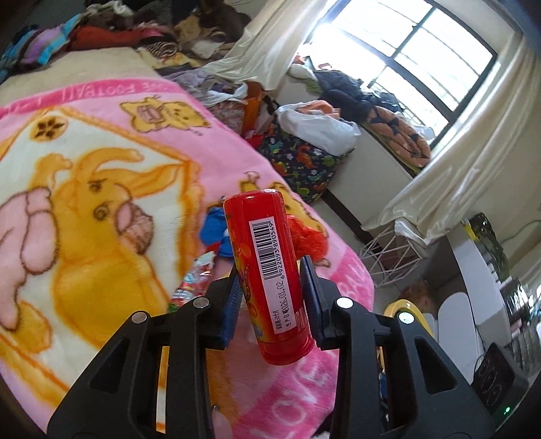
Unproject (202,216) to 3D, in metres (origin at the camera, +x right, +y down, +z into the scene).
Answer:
(-0.089, 0.002, 0.263)

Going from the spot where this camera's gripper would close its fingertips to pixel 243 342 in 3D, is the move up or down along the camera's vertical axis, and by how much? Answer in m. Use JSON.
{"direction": "down", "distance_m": 0.099}

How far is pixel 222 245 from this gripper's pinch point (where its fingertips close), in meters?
0.120

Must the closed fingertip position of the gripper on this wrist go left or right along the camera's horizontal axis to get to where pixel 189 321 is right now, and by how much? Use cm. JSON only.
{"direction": "left", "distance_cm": 3.0}

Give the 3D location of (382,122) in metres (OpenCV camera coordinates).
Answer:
(0.781, -0.645, 1.201)

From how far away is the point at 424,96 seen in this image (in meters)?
1.379

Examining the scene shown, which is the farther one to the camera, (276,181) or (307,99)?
(307,99)

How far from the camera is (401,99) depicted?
5.122 feet

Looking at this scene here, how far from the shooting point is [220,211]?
24.7cm

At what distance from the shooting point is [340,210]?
1.575 metres

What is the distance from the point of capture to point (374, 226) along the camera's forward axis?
4.225 feet

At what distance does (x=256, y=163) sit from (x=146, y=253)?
287 mm

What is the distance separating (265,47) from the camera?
1.205 meters

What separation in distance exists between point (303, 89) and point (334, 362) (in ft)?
5.574

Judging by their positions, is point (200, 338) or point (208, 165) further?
point (208, 165)

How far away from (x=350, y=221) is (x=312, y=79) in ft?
3.810

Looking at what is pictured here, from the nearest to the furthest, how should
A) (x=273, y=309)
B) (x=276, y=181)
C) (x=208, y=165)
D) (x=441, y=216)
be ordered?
(x=273, y=309), (x=208, y=165), (x=276, y=181), (x=441, y=216)

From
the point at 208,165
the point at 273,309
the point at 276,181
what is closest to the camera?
the point at 273,309

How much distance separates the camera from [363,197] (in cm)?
144.2

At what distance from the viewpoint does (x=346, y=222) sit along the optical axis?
1.575m

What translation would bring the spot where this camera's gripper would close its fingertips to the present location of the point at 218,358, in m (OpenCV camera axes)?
(-0.050, 0.104, 0.032)

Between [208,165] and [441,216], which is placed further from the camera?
[441,216]

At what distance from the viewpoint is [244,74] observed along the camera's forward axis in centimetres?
128.5

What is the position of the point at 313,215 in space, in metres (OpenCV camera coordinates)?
(0.091, 0.001, 0.429)

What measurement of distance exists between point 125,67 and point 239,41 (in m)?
1.069

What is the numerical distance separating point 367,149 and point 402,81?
1.123 metres

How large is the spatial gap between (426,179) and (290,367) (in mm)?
1336
